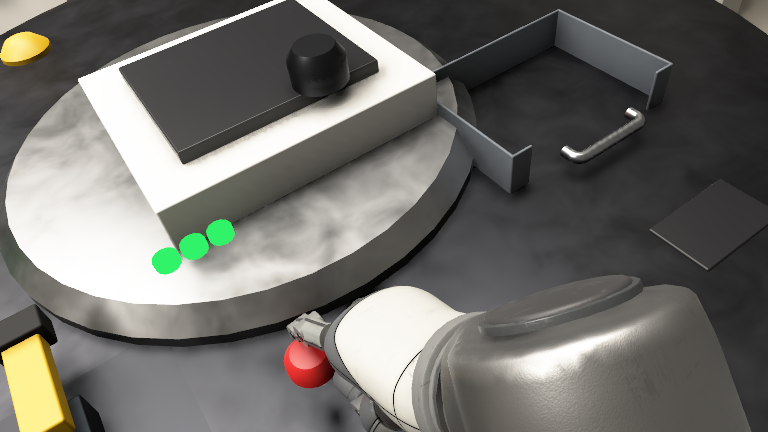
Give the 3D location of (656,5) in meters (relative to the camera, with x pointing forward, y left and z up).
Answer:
(0.774, -0.356, 0.275)

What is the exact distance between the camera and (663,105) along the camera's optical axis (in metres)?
0.636

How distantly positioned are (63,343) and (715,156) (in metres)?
0.622

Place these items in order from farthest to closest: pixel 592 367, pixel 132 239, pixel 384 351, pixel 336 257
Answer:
pixel 132 239
pixel 336 257
pixel 384 351
pixel 592 367

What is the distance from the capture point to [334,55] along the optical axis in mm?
531

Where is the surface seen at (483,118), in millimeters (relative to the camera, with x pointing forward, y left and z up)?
(652, -110, 107)

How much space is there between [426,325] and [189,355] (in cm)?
27.3

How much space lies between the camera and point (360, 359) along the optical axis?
293 mm

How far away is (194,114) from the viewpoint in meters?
0.547

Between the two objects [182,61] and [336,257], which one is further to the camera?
[182,61]

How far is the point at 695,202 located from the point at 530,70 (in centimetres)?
25.7

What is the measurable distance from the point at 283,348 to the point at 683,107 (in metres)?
0.482

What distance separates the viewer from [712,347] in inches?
6.07

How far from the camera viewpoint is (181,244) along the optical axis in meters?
0.446

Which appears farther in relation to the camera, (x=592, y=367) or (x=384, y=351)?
(x=384, y=351)

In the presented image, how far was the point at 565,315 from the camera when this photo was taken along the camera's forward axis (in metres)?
0.158

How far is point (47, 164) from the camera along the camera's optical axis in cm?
62.5

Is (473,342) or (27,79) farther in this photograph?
(27,79)

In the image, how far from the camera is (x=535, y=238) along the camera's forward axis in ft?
1.737

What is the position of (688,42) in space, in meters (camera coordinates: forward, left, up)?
(0.710, -0.365, 0.208)

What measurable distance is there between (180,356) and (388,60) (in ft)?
1.125

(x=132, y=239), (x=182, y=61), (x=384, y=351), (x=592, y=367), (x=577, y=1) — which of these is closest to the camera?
(x=592, y=367)

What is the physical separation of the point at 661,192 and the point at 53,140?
24.98 inches
